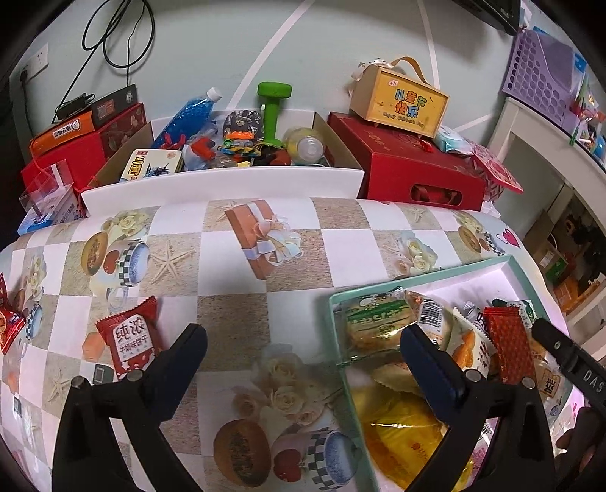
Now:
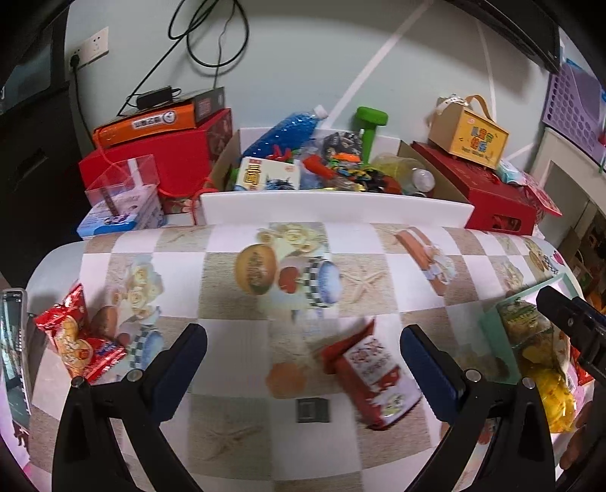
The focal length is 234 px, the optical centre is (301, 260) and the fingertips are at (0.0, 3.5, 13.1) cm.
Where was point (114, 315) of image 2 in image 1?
[23, 296]
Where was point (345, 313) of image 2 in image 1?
[144, 292]
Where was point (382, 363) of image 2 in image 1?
[138, 344]
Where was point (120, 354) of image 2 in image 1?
[22, 323]
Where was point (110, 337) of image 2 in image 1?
[19, 311]
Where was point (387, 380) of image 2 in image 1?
[136, 361]
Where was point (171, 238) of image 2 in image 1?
[55, 233]
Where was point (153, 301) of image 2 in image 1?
[41, 283]
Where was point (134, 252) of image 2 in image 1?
[36, 246]
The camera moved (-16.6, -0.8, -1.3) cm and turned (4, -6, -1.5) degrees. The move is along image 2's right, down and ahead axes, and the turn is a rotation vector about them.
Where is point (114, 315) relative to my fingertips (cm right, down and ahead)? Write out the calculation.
In image 1: (23, 296)
Lens distortion: too large to triangulate
Estimated depth ≈ 17.4 cm
Right of the camera ≈ -18.8 cm
Down from the camera ≈ 5.6 cm
From the fingertips = (right, down, depth) − fingertips = (-18.8, 5.6, 17.4) − (0.0, 3.5, 13.1) = (-18.8, 2.1, 4.3) cm
Is that point where the fingertips would close? no
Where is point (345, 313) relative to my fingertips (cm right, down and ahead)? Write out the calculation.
In image 1: (144, 292)
Lens distortion: too large to triangulate
Estimated depth ≈ 20.4 cm
Right of the camera = (x − centre x) × depth / focal length = (345 − 301) × 20.4 / 234 = 3.8 cm
Down from the camera = (y − centre y) × depth / focal length = (313 − 260) × 20.4 / 234 = 4.6 cm
From the fingertips = (right, down, depth) − fingertips = (3.8, 4.6, 20.4) − (0.0, 3.5, 13.1) = (3.8, 1.1, 7.3) cm
Is that point where the fingertips would close? no
